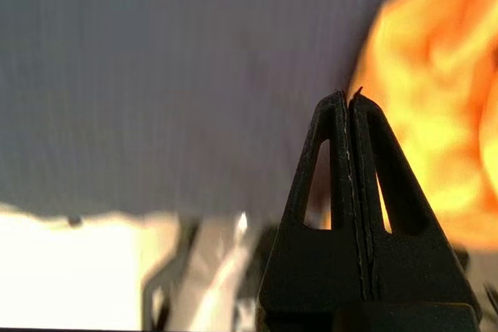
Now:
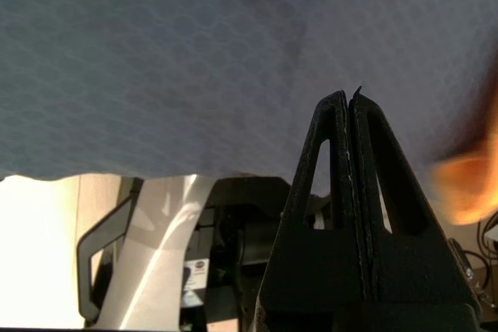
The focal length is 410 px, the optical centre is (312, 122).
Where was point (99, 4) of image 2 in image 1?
[178, 104]
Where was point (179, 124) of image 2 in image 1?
[227, 179]
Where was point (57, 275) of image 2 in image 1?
[122, 315]
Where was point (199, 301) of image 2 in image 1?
out of view
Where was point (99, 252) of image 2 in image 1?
[160, 292]
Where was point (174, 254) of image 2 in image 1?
[224, 293]
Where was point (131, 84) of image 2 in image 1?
[196, 152]
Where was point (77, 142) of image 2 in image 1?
[158, 192]
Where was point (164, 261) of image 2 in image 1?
[215, 300]
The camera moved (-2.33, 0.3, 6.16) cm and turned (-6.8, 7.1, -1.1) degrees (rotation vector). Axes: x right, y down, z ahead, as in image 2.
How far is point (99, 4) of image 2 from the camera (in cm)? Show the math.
Match in image 1: (178, 104)
Lens distortion: small
Corrected for the turn = (178, 104) rotated by (6.8, -7.1, 1.1) degrees = (118, 49)
Shift in y = 49 − 4 = 45 px
Pixels from centre = 49 − 122 = -73 px
Depth = (focal length × move down − pixels from centre × move ahead) ÷ shift = (410 × 0.3 − (-73) × 6.16) ÷ 45 = (123 − (-449.68)) ÷ 45 = 572.68 ÷ 45 = 12.7 cm
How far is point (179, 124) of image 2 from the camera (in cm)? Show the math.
Match in image 1: (227, 179)
Lens distortion: small
Corrected for the turn = (227, 179) rotated by (6.8, -7.1, 1.1) degrees = (173, 129)
Shift in x = 173 − 179 = -6 px, too small to triangulate
Estimated depth ≈ 15.9 cm
